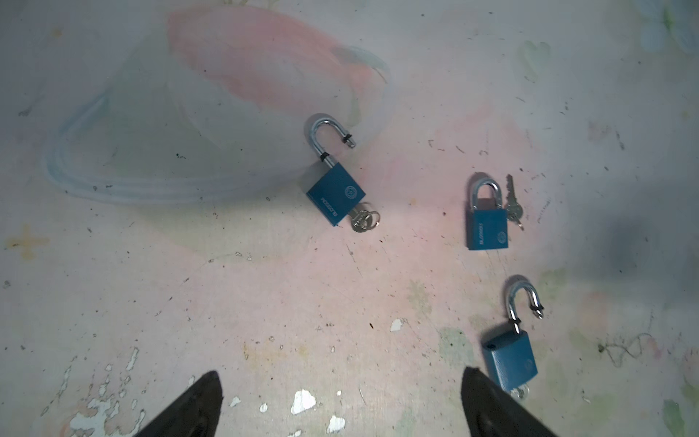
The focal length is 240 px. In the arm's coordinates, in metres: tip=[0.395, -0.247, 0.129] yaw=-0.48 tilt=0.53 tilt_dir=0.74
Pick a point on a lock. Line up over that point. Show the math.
Lock: pixel (336, 193)
Where the gripper would land: (310, 306)
Offset right in the picture ≈ 0.020 m
Offset up in the picture ≈ 0.088 m
Picture right, in the arm's axes = (cos(yaw), sin(yaw)) = (cos(-0.48), sin(-0.48)) = (0.887, -0.462)
Picture up, in the arm's axes = (-sin(yaw), cos(yaw)) = (0.462, 0.887)
Move = offset right * picture right + offset up * picture up = 0.020 * (0.887, -0.462) + 0.088 * (0.462, 0.887) = (0.058, 0.069) m
Target = tip + move = (0.395, -0.247) + (0.058, 0.069) = (0.453, -0.178) m
Distance to move = sqrt(0.058^2 + 0.069^2) = 0.090 m
Lined up before moving (within 0.02 m)? 0.090 >= 0.02, so no
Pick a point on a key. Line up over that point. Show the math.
Key: pixel (515, 211)
Where the gripper would land: (310, 306)
Offset right in the picture ≈ 0.203 m
Offset up in the picture ≈ 0.080 m
Picture right, in the arm's axes = (cos(yaw), sin(yaw)) = (cos(-0.48), sin(-0.48)) = (0.887, -0.462)
Picture up, in the arm's axes = (-sin(yaw), cos(yaw)) = (0.462, 0.887)
Move = offset right * picture right + offset up * picture up = 0.203 * (0.887, -0.462) + 0.080 * (0.462, 0.887) = (0.217, -0.023) m
Target = tip + move = (0.395, -0.247) + (0.217, -0.023) = (0.612, -0.270) m
Distance to move = sqrt(0.217^2 + (-0.023)^2) = 0.218 m
Lined up before moving (within 0.02 m)? 0.218 >= 0.02, so no
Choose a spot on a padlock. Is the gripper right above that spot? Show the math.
Padlock: pixel (486, 232)
Where the gripper would land: (310, 306)
Offset right in the picture ≈ 0.159 m
Offset up in the picture ≈ 0.059 m
Picture right, in the arm's axes = (cos(yaw), sin(yaw)) = (cos(-0.48), sin(-0.48)) = (0.887, -0.462)
Picture up, in the arm's axes = (-sin(yaw), cos(yaw)) = (0.462, 0.887)
Move = offset right * picture right + offset up * picture up = 0.159 * (0.887, -0.462) + 0.059 * (0.462, 0.887) = (0.168, -0.021) m
Target = tip + move = (0.395, -0.247) + (0.168, -0.021) = (0.563, -0.268) m
Distance to move = sqrt(0.168^2 + (-0.021)^2) = 0.169 m
Lined up (within 0.02 m)? 0.169 >= 0.02, so no
